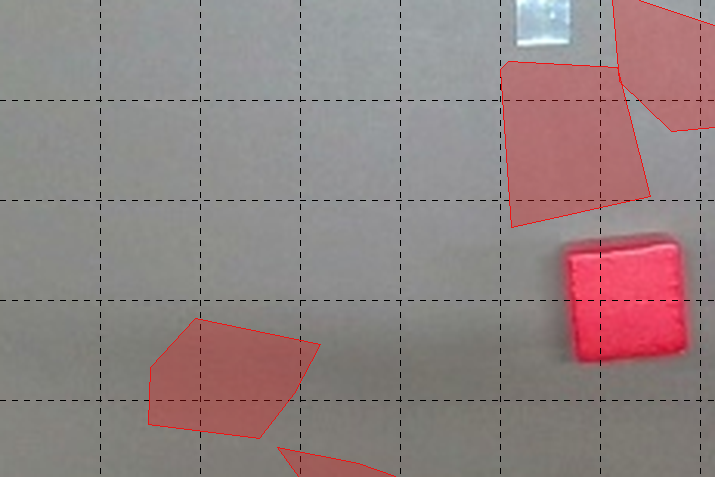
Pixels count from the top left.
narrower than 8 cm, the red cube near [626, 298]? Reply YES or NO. YES
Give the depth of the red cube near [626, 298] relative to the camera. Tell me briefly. Roughly 52.0 cm from the viewpoint.
